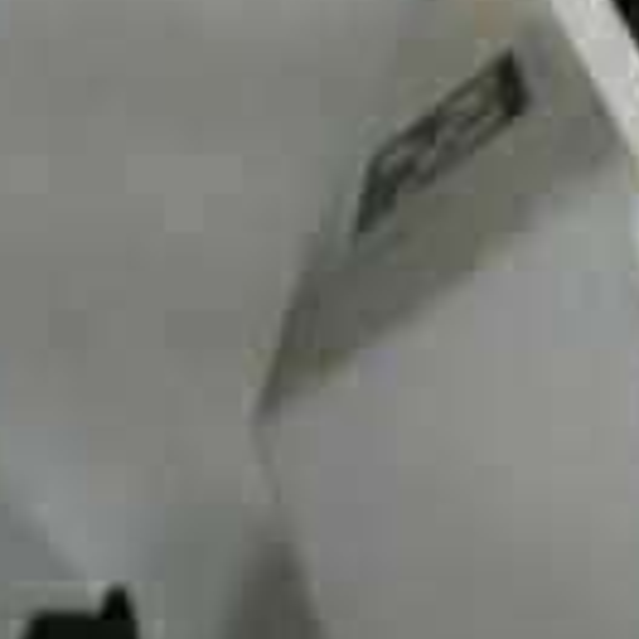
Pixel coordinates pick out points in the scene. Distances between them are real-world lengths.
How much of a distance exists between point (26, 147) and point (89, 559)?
53 millimetres

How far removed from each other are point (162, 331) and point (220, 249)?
0.017m

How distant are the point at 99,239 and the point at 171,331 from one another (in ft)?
0.059

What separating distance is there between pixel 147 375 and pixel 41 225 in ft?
0.089

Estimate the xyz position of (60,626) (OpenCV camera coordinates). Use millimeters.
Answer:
(-26, 17, 81)

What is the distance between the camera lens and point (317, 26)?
0.477 feet

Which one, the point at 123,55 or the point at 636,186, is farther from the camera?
the point at 123,55

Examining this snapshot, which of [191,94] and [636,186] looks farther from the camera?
[191,94]

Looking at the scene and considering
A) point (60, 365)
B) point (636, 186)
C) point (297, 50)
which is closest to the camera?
point (636, 186)

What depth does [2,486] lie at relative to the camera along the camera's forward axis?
0.586 feet

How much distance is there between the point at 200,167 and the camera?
0.155 m

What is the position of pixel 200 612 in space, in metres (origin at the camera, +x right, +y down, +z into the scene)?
(-0.026, 0.037, 0.176)

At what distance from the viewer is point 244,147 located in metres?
0.153

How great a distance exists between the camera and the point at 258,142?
15.2cm

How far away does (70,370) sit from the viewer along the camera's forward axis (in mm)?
170

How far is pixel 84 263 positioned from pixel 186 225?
0.022 m

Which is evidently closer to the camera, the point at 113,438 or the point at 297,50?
the point at 297,50

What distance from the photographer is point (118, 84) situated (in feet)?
0.509

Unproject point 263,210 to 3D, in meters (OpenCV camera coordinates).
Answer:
(-0.011, -0.012, 0.155)

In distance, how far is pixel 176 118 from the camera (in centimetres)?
15.4

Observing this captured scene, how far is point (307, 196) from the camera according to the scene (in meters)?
0.153

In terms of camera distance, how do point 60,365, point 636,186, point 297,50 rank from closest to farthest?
1. point 636,186
2. point 297,50
3. point 60,365
